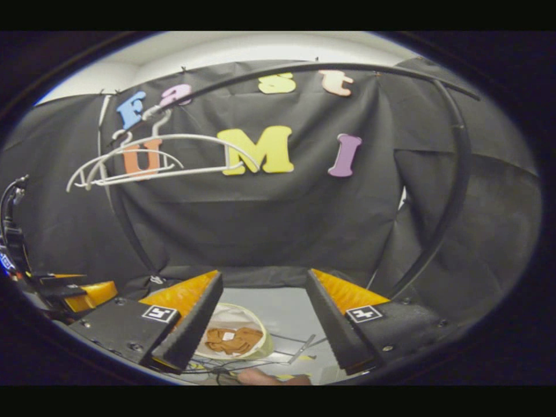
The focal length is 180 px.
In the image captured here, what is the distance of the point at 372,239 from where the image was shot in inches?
38.85

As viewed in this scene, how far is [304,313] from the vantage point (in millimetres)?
839

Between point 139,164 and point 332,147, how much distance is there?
98.8cm

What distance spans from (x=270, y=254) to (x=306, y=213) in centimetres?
42.4

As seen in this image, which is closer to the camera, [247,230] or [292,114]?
[292,114]

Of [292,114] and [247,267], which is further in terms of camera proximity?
[247,267]

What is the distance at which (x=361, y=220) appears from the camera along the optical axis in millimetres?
966

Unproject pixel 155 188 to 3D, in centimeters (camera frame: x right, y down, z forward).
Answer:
(-64.1, -13.7, 75.2)

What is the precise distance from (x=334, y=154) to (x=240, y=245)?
2.772 ft

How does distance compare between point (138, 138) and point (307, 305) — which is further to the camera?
point (307, 305)

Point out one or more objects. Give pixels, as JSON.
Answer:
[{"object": "brown clothes", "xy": [233, 340]}, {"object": "laundry hamper", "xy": [263, 343]}]

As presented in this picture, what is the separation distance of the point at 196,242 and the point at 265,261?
505 mm

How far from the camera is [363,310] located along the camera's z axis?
71 mm

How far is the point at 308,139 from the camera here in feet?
2.642

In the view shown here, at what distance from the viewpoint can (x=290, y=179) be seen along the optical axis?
2.973 ft

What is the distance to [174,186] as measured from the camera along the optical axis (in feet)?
2.618

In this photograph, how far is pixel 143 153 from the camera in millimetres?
634

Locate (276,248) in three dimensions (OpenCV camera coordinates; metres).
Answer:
(-0.007, 0.301, 1.156)
